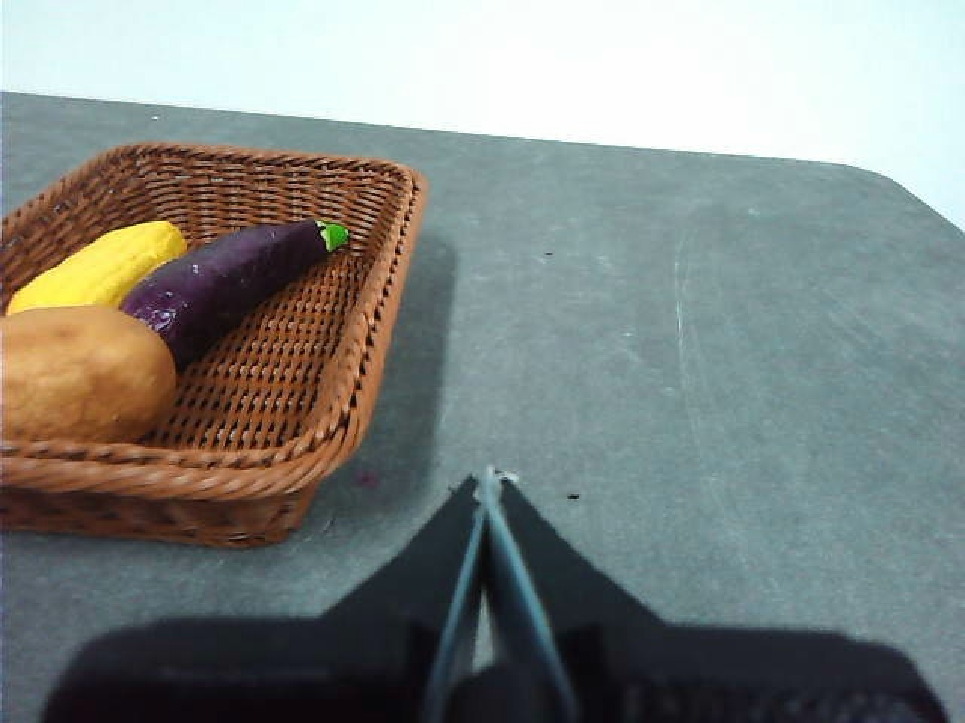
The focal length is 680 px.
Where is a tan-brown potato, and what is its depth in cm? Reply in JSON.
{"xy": [76, 372], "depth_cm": 23.9}
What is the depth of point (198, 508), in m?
0.223
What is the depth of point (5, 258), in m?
0.314
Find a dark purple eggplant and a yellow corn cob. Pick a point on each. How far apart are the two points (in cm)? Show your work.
Dark purple eggplant: pixel (225, 280), depth ≈ 32.9 cm
Yellow corn cob: pixel (98, 265), depth ≈ 31.9 cm
Offset in the image plane ≈ 5.5 cm
Depth offset = 32.9 - 31.9 = 1.0 cm
Distance = sqrt(offset in the image plane^2 + depth offset^2) = sqrt(5.5^2 + 1.0^2) = 5.6 cm
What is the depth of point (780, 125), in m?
0.705
